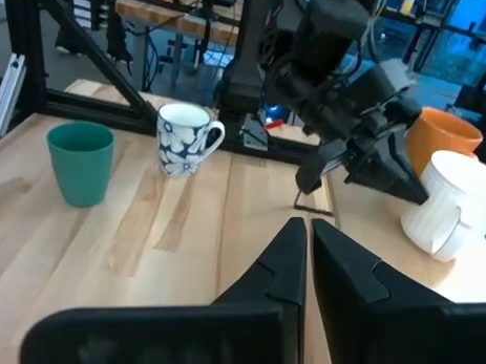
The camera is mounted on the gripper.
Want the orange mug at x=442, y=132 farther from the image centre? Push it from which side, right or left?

Left.

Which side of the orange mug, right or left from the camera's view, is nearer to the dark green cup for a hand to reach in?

Left.

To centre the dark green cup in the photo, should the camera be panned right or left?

Left.

